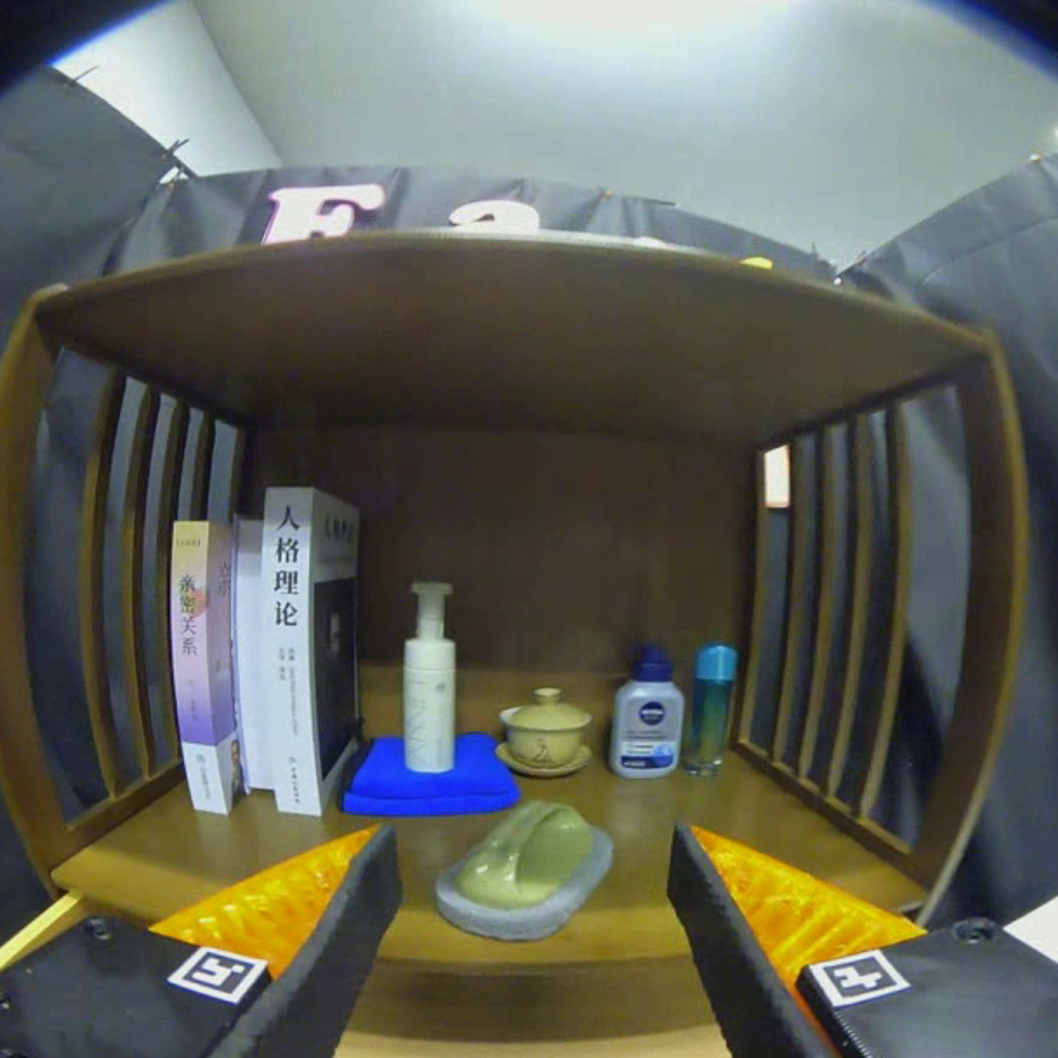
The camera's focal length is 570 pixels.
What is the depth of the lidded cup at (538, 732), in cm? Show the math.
Actual size ~ 7.5 cm
Endpoints: (502, 732), (591, 732)
Apparent size = 591 - 502 = 89 px
Distance from the camera = focal length * actual size / apparent size = 570 * 7.5 / 89 = 48.0 cm
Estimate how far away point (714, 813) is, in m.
0.41
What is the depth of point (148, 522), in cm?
35.1
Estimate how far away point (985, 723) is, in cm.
23.0
